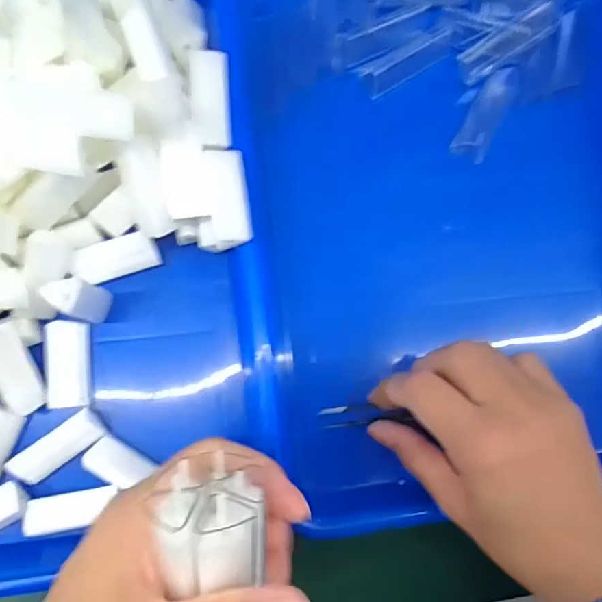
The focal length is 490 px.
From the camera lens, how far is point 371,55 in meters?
0.31

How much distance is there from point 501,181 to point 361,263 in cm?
10.0

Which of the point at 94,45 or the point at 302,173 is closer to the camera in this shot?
the point at 94,45

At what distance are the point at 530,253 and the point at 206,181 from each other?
0.661 ft

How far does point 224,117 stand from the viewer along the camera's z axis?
0.27m

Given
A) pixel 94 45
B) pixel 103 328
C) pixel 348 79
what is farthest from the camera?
pixel 348 79

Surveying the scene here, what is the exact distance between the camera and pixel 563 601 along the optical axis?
0.20 m

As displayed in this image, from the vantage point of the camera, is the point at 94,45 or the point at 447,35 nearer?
the point at 94,45

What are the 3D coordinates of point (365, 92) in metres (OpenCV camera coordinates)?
(0.040, -0.121, 0.312)

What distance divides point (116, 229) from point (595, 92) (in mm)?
295

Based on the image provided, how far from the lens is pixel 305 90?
305 mm

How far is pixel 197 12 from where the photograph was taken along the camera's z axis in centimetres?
30.1

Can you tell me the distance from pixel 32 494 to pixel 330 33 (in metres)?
0.31

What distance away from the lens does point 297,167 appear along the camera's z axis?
306mm

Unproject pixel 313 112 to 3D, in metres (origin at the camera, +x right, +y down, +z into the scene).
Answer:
(0.009, -0.107, 0.307)

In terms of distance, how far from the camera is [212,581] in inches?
6.31

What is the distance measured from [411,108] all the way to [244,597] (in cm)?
28.2

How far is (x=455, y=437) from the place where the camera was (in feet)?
0.70

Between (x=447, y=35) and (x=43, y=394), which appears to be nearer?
(x=43, y=394)

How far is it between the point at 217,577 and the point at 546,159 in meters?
0.30

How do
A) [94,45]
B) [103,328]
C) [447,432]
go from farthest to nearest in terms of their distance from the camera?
1. [103,328]
2. [94,45]
3. [447,432]

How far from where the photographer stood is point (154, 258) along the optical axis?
282 mm

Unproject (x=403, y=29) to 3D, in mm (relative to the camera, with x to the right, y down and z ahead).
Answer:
(62, -156, 313)
